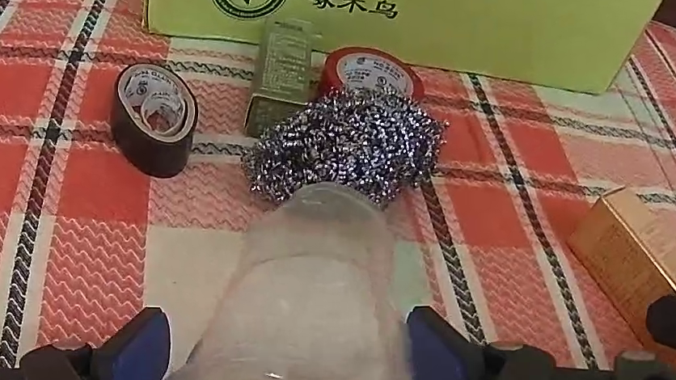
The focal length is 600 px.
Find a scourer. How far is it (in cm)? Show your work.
Pixel: (349, 147)
Opposite edges: (254, 142), (438, 149)
Size in pixels = sqrt((438 - 254)^2 + (149 - 142)^2) = 184 px
True size: about 7.0 cm
Depth = focal length * true size / size in pixels = 600 * 7.0 / 184 = 22.8 cm
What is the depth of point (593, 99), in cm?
33.7
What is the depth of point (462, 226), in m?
0.236
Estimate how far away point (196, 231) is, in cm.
20.9
